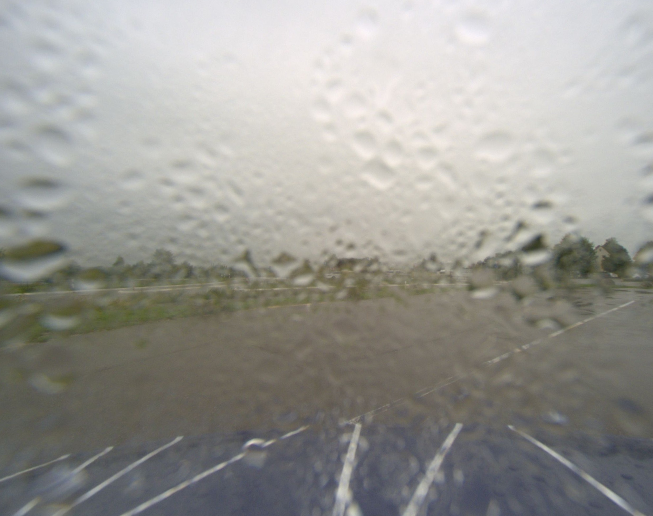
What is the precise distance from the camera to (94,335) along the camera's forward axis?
24.7ft

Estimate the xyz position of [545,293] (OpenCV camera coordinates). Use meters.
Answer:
(13.72, 2.18, 17.04)

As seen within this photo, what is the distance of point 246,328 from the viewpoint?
26.9 feet

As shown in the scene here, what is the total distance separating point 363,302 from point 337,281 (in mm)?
30439

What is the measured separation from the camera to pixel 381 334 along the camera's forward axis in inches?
284

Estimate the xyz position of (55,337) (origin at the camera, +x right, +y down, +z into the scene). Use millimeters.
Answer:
(-5935, 1777, 7282)

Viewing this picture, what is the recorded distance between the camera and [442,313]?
33.3 ft

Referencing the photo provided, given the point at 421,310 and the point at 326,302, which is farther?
the point at 326,302

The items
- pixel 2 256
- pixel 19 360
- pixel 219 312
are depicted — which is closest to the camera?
pixel 19 360

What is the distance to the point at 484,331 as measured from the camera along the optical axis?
7124 mm

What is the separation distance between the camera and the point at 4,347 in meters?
6.21

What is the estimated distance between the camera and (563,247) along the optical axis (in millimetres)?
28156

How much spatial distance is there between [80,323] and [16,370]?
3.77m

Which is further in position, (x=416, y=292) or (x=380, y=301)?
(x=416, y=292)

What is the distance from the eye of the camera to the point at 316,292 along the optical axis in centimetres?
2880

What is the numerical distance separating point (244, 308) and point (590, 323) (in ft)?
37.2

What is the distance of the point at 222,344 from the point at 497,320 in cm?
787

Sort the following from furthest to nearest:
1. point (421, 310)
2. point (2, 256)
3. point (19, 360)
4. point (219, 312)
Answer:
point (2, 256) → point (421, 310) → point (219, 312) → point (19, 360)

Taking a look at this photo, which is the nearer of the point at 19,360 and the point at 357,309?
the point at 19,360

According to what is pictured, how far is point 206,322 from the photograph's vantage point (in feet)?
30.5

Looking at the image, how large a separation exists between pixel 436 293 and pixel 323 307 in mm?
8574

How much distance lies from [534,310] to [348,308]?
714 cm

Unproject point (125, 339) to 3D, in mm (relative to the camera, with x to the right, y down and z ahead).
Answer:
(-4457, 1859, 7212)
